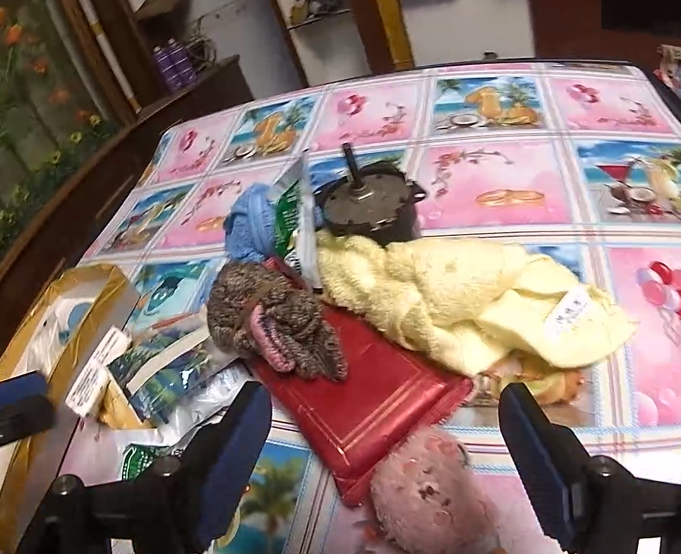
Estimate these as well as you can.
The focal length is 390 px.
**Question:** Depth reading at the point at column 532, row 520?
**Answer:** ~12.9 centimeters.

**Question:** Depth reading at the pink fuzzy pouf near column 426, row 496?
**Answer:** ~13.3 centimeters.

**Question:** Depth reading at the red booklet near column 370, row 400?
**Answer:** ~17.8 centimeters.

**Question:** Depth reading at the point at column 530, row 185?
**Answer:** ~27.4 centimeters.

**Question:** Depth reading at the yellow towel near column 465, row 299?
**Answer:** ~17.8 centimeters.

